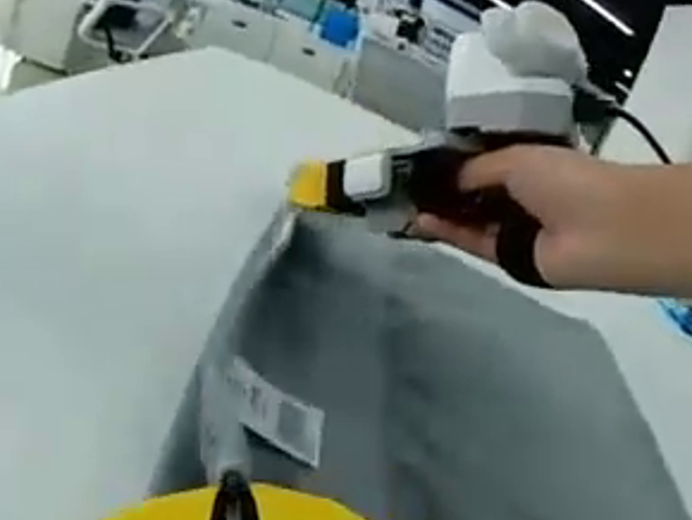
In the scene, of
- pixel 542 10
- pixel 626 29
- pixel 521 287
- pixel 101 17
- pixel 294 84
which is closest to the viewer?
pixel 542 10

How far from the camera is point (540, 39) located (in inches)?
8.68

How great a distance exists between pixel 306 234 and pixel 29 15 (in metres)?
3.316

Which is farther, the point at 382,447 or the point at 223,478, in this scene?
the point at 382,447

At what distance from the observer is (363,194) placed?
27.4cm

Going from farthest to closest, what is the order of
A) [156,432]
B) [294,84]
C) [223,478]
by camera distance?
[294,84], [156,432], [223,478]

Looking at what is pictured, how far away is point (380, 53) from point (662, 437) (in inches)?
90.52

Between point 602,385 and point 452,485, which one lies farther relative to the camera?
point 602,385

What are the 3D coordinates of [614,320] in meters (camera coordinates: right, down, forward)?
(0.372, 0.081, 0.621)

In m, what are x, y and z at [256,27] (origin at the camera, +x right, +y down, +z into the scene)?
(-0.448, -1.266, 2.519)

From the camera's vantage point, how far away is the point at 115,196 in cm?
28.5

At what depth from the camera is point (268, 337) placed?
242 millimetres

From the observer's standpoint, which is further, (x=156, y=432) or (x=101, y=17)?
(x=101, y=17)

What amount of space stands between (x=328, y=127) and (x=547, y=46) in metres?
0.533

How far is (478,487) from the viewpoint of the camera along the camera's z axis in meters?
0.222

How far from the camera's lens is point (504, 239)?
251 millimetres

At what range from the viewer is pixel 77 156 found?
30.5cm

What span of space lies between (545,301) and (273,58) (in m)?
2.387

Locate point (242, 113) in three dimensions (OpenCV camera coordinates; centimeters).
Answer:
(-12.1, -17.6, 58.0)

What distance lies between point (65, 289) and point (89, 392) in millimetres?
60

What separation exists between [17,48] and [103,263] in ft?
11.190

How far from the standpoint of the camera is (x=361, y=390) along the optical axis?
24.4 centimetres

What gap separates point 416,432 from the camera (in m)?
0.236
